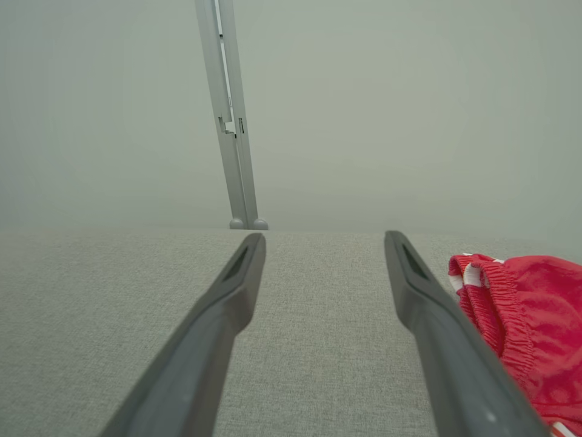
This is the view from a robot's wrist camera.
depth of the garment located at (568, 340)

0.193 m.

What's the z-distance of the surface at (227, 90) from the camera?

0.691 m.

Find the real distance, not the image one, between the garment located at (568, 340) and the surface at (93, 351).

0.392 m.

Of the two, the surface at (83, 195) and the surface at (382, 356), which is closest to the camera?

The surface at (382, 356).

what depth is the surface at (256, 122) at

0.705 m.

